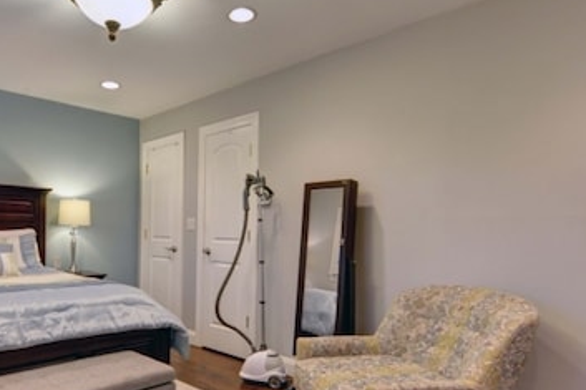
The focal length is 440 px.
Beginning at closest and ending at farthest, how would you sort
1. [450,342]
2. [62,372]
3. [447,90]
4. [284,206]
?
[62,372] → [450,342] → [447,90] → [284,206]

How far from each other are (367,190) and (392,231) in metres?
0.34

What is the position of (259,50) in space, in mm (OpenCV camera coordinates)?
(-269, -1037, 3283)

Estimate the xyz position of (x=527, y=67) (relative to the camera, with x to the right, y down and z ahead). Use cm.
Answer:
(120, -65, 257)

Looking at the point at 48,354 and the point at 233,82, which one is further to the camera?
the point at 233,82

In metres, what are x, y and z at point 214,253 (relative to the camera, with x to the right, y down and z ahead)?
(-0.76, 0.56, 4.04)

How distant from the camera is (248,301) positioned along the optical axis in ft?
12.2

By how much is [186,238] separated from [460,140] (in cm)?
269

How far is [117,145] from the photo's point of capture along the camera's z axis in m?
4.75

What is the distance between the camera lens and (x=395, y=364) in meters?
2.31

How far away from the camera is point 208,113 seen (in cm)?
421

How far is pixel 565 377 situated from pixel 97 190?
4.25 metres

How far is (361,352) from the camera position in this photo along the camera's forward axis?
2474 mm

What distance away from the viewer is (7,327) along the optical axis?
183 centimetres

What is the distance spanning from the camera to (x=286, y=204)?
11.7 ft

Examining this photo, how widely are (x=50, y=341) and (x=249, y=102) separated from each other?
2584 mm

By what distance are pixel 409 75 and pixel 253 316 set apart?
2.19 m

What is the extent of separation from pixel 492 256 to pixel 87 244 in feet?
12.4

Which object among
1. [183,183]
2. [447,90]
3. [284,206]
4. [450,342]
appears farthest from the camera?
[183,183]

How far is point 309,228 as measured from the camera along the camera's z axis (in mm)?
3282

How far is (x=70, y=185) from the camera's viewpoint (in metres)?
4.34

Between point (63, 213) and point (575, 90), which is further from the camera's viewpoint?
point (63, 213)

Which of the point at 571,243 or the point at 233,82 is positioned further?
the point at 233,82
